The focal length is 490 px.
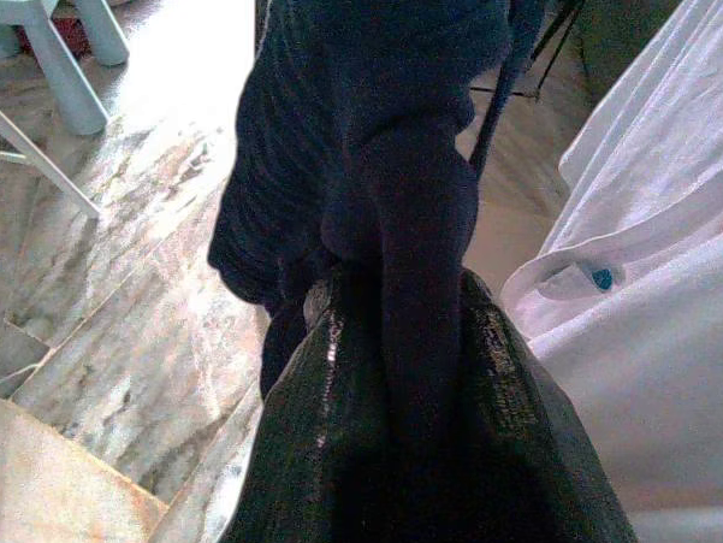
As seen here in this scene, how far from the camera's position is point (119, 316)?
0.852m

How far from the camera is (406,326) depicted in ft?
0.208

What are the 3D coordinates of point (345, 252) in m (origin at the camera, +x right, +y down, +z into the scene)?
(-0.003, -0.003, 0.086)

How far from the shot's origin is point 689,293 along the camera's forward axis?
166mm

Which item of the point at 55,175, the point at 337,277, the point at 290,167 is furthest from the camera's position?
the point at 55,175

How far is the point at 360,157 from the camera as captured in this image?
0.071 metres

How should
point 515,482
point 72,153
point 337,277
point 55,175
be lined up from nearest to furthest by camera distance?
point 515,482 < point 337,277 < point 55,175 < point 72,153

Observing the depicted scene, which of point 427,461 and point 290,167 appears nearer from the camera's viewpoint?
point 427,461

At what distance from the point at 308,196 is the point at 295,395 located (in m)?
0.066

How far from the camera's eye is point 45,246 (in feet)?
2.976

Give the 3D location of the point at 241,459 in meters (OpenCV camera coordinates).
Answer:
(-0.184, 0.286, 0.750)

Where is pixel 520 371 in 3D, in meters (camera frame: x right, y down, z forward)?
(0.020, 0.013, 0.062)

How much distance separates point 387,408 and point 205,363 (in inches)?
32.16

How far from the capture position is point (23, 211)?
3.086 feet

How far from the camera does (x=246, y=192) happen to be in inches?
5.41

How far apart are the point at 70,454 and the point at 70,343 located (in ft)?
0.600

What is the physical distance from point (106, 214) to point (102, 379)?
1.122 feet

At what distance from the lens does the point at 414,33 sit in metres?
0.069

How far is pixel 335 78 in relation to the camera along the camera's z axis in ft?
0.263

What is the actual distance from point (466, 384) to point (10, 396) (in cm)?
91.8

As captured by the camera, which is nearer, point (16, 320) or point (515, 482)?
point (515, 482)

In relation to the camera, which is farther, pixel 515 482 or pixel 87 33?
pixel 87 33

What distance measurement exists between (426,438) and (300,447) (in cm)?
1.7
